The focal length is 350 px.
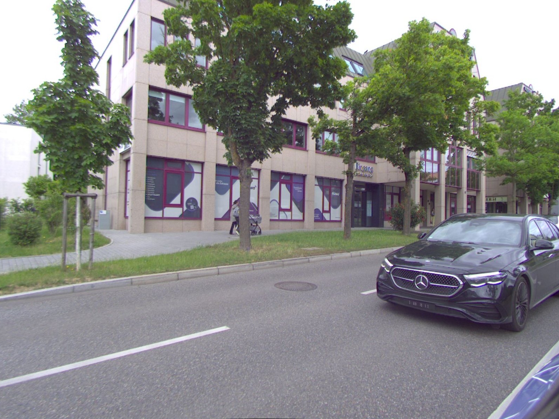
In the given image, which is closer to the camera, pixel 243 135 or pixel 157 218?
pixel 243 135

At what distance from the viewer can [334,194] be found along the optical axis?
81.9ft

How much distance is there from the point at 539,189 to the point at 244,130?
33242 mm

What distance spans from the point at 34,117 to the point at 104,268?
350cm

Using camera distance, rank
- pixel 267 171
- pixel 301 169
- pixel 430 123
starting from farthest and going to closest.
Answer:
pixel 301 169
pixel 267 171
pixel 430 123

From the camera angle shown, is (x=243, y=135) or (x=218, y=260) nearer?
(x=218, y=260)

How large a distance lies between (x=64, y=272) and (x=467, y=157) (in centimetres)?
3116

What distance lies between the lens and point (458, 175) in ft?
95.9

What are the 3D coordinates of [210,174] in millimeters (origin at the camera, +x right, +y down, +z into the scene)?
(-3715, -1813, 18390)

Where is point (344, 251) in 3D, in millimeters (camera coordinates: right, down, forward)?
(2044, 1299, 11121)

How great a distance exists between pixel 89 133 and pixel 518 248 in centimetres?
818

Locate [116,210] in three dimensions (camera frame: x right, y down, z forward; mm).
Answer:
(-8644, 25, 18079)

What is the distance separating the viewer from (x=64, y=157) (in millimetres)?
7547

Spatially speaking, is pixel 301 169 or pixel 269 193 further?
pixel 301 169

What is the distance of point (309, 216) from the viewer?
75.2 feet

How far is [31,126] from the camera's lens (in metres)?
7.32

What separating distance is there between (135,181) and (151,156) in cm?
162

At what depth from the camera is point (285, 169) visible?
21.9 meters

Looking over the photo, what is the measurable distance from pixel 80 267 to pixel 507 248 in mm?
8138

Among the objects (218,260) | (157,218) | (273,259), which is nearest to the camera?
(218,260)

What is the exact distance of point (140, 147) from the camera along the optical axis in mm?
16086

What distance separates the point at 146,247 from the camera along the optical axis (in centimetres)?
1200

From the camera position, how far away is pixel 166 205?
56.8ft
